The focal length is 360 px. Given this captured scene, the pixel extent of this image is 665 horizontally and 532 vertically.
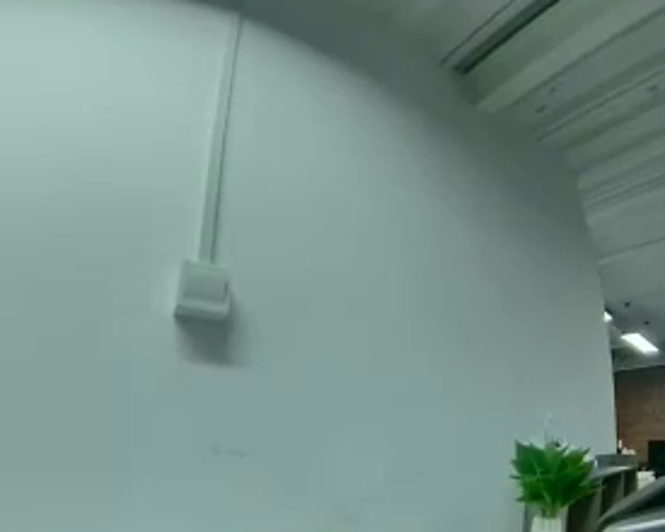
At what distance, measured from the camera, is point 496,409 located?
0.92 m

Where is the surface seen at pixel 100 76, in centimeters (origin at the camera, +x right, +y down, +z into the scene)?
(-44.0, -41.7, 66.4)

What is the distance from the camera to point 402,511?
64.3 cm

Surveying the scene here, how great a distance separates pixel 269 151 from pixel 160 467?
664 mm

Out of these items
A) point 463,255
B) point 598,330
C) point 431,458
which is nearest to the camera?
point 431,458

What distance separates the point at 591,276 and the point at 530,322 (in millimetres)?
775

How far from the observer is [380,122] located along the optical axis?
107.5cm

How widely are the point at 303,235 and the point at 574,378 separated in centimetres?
117.2

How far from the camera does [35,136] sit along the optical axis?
54.6 centimetres

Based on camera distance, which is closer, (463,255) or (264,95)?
(264,95)

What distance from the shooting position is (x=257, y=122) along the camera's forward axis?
82.3 centimetres

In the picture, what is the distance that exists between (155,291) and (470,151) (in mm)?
1163

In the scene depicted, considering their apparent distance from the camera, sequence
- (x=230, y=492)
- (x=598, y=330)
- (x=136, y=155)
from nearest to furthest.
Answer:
(x=230, y=492), (x=136, y=155), (x=598, y=330)

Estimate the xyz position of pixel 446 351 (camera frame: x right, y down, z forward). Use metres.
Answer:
(0.282, 0.198, 0.874)

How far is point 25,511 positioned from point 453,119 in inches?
62.28

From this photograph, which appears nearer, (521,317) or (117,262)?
(117,262)

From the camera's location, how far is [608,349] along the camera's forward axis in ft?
5.06

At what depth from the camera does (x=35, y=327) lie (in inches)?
16.99

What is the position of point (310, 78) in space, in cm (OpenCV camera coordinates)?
(-4.6, -49.9, 98.7)

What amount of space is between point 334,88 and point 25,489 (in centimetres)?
112.7

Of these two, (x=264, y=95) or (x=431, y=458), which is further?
(x=264, y=95)

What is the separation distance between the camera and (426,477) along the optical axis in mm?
709

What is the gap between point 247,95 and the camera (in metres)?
0.84
